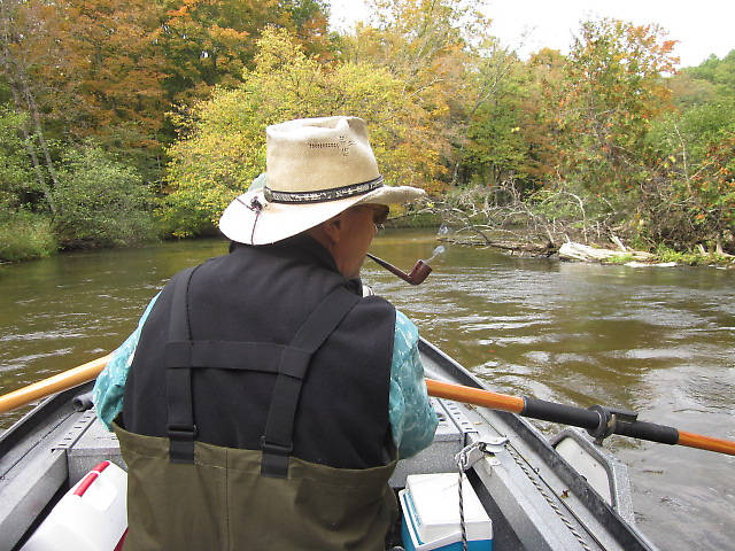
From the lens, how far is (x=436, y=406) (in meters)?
2.63

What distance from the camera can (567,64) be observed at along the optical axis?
1338cm

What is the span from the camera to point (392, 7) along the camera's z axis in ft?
85.5

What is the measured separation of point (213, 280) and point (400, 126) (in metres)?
15.0

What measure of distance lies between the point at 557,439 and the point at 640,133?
1219 centimetres

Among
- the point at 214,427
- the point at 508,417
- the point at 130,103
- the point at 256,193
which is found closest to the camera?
the point at 214,427

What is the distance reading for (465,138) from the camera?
27.6 meters

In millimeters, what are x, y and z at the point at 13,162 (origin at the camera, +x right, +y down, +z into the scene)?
(-10358, -3307, 14859)

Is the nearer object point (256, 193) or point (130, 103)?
point (256, 193)

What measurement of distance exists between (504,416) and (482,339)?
4220mm

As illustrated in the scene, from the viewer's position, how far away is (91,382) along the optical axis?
122 inches

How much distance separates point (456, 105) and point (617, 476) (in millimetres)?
26826

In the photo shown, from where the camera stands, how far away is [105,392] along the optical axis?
124 centimetres

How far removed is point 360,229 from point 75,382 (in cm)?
150

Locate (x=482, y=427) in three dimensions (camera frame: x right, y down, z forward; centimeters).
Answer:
(56, 74, 246)

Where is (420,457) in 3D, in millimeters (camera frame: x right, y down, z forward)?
(236, 804, 2244)

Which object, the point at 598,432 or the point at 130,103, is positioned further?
the point at 130,103

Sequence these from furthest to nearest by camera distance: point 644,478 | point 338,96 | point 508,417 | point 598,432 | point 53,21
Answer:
1. point 53,21
2. point 338,96
3. point 644,478
4. point 508,417
5. point 598,432

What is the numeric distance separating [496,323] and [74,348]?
18.8ft

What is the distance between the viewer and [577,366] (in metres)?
5.55

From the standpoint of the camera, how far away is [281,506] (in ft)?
3.36

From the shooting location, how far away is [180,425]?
1038 mm

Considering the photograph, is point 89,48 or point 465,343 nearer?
point 465,343
